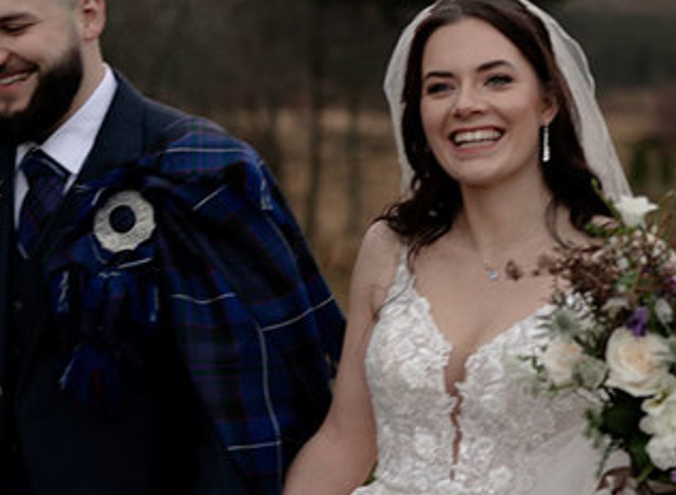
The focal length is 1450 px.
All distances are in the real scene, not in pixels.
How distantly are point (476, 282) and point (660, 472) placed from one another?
2.76ft

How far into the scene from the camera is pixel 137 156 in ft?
10.5

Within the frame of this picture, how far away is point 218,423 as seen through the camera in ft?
10.1

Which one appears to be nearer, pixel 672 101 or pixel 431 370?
pixel 431 370

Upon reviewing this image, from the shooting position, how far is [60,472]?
10.1 feet

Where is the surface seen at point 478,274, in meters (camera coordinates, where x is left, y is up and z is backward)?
(-0.34, -0.06, -3.46)

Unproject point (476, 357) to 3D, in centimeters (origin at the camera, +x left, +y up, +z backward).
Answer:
(-31, -25, -327)

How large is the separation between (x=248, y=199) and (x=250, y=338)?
310mm

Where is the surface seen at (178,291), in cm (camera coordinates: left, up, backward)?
(34, -9, -312)

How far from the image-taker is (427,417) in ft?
11.0

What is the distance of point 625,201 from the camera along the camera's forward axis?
9.16 ft

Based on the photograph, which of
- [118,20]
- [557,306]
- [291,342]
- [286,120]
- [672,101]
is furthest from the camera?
[672,101]

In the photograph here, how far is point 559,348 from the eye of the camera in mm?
2732

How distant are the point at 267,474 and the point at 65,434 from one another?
1.45 ft

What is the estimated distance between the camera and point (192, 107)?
2163 cm

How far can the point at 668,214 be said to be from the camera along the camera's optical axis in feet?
9.42

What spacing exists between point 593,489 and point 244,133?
21.4m

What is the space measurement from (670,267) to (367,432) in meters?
1.00

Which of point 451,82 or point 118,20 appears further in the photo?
point 118,20

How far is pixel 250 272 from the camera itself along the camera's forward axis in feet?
10.5

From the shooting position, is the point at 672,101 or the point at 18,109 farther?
the point at 672,101

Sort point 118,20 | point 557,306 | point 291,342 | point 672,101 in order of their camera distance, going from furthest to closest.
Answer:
point 672,101 > point 118,20 > point 291,342 > point 557,306

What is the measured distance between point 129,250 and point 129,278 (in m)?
0.07
